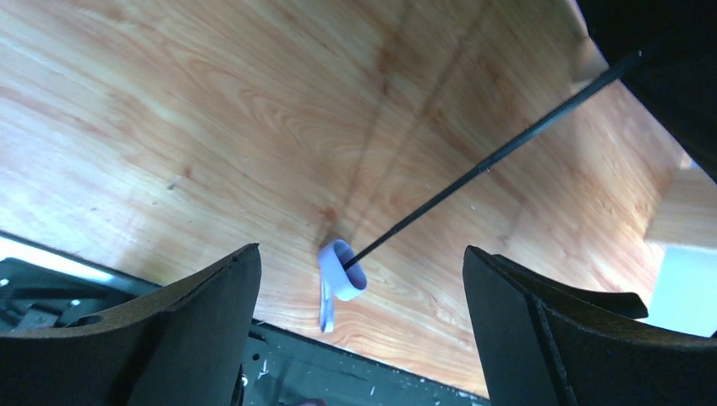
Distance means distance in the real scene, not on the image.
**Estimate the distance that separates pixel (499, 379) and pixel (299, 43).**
31.3 cm.

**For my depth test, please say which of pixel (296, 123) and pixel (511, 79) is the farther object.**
Pixel (511, 79).

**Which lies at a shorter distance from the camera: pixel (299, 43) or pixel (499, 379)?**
Pixel (499, 379).

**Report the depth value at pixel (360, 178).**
37.2 cm.

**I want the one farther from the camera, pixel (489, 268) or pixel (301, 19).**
Pixel (301, 19).

